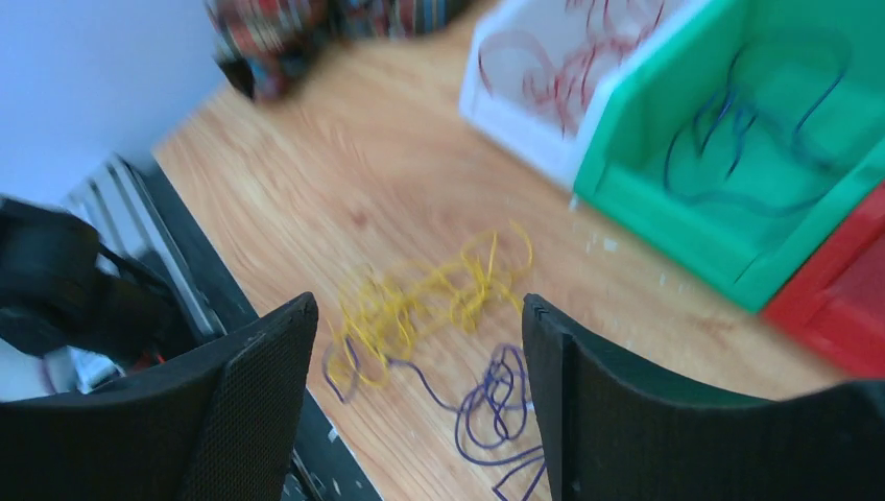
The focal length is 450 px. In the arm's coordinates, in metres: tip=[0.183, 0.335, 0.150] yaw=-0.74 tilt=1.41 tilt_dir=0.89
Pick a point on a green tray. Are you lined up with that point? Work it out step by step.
Green tray: at (742, 245)
Where the gripper would land if it went straight down: (512, 398)
Error right in the picture ≈ 0.128 m
Error up in the picture ≈ 0.054 m
Picture right, in the arm's axes = (cos(yaw), sin(yaw)) = (cos(-0.74), sin(-0.74)) = (0.738, -0.674)
Picture up, in the arm's axes = (-sin(yaw), cos(yaw)) = (0.674, 0.738)
Move = error right × picture right + error up × picture up = 0.128 × (0.738, -0.674) + 0.054 × (0.674, 0.738) = (0.131, -0.046) m
Goal = tip + move = (0.183, 0.335) + (0.131, -0.046) = (0.314, 0.289) m
Distance to move = √(0.131² + (-0.046)²) = 0.139 m
Lined up (within 0.02 m)? 0.139 ≥ 0.02, so no
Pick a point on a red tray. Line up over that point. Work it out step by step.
Red tray: at (824, 308)
Where the gripper would land if it went straight down: (512, 398)
Error right in the picture ≈ 0.149 m
Error up in the picture ≈ 0.018 m
Picture right, in the arm's axes = (cos(yaw), sin(yaw)) = (cos(-0.74), sin(-0.74)) = (0.738, -0.674)
Picture up, in the arm's axes = (-sin(yaw), cos(yaw)) = (0.674, 0.738)
Move = error right × picture right + error up × picture up = 0.149 × (0.738, -0.674) + 0.018 × (0.674, 0.738) = (0.122, -0.087) m
Goal = tip + move = (0.183, 0.335) + (0.122, -0.087) = (0.305, 0.248) m
Distance to move = √(0.122² + (-0.087)²) = 0.150 m
Lined up already (within 0.02 m)? 0.150 ≥ 0.02, so no
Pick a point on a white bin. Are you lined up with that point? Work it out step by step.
White bin: at (557, 49)
Where the gripper would land if it went straight down: (512, 398)
Error right in the picture ≈ 0.063 m
Error up in the picture ≈ 0.262 m
Picture right, in the arm's axes = (cos(yaw), sin(yaw)) = (cos(-0.74), sin(-0.74)) = (0.738, -0.674)
Picture up, in the arm's axes = (-sin(yaw), cos(yaw)) = (0.674, 0.738)
Move = error right × picture right + error up × picture up = 0.063 × (0.738, -0.674) + 0.262 × (0.674, 0.738) = (0.223, 0.151) m
Goal = tip + move = (0.183, 0.335) + (0.223, 0.151) = (0.406, 0.486) m
Distance to move = √(0.223² + 0.151²) = 0.269 m
Lined up (within 0.02 m)? 0.269 ≥ 0.02, so no
